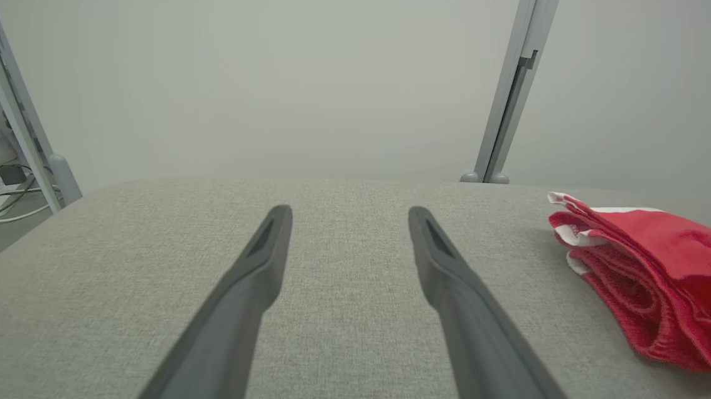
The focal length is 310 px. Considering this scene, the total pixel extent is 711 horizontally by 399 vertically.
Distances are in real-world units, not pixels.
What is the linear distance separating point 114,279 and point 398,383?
0.222 metres

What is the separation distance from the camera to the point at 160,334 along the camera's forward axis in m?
0.194

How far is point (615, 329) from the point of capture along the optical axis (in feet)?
0.664

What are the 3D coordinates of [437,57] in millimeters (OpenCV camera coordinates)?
(153, -267, 567)

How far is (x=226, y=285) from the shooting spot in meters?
0.074

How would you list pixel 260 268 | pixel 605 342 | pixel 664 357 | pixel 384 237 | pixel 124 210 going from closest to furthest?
pixel 260 268 → pixel 664 357 → pixel 605 342 → pixel 384 237 → pixel 124 210

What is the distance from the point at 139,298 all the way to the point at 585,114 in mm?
790

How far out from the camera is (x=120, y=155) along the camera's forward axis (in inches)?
26.74

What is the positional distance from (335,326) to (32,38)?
798mm

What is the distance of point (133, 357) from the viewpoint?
181mm

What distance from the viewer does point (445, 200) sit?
35.4 centimetres

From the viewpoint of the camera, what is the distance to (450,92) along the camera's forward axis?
23.66 inches

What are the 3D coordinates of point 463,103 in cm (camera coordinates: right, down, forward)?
(21.8, -19.4, 61.3)

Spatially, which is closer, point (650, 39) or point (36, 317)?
point (36, 317)

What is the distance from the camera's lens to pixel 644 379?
173 mm

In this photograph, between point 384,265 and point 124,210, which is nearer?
point 384,265

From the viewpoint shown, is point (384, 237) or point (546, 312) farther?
point (384, 237)

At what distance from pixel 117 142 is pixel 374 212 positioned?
0.657 meters

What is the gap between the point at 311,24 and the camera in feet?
1.772

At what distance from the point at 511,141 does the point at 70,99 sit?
0.931m

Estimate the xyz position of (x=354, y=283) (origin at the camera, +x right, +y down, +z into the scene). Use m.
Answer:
(-0.001, 0.064, 0.232)

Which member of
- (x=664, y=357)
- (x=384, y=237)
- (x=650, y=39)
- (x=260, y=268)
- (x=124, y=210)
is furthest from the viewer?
(x=650, y=39)

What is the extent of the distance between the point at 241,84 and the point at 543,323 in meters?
0.610
